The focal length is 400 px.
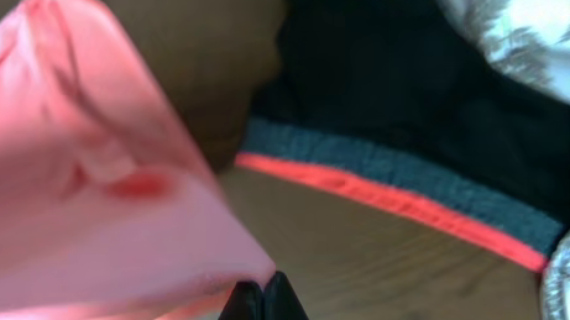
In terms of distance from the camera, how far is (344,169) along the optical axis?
0.37 meters

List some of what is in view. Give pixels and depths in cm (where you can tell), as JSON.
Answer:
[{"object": "orange-red band", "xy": [390, 205]}, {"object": "crumpled patterned cloth", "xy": [544, 11], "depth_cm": 29.7}]

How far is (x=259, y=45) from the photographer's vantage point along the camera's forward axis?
402 millimetres

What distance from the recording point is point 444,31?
1.237 ft

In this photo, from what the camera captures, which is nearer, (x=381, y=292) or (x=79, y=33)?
(x=381, y=292)

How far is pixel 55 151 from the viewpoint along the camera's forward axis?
359 millimetres

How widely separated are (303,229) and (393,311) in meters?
0.11

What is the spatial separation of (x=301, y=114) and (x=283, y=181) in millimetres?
64

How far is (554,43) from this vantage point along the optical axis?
0.979ft

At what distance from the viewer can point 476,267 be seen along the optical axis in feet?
1.21

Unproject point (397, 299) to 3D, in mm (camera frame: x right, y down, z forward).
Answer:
(99, 124, 361)

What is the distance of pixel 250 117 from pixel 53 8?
231 millimetres

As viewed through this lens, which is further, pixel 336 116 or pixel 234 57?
pixel 234 57

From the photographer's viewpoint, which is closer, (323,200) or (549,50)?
(549,50)

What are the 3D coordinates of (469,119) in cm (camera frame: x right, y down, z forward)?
(16.8, -3.7, 37.7)

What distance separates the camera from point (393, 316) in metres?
0.36

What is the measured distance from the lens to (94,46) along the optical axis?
1.263ft

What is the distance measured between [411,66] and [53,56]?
0.34 metres
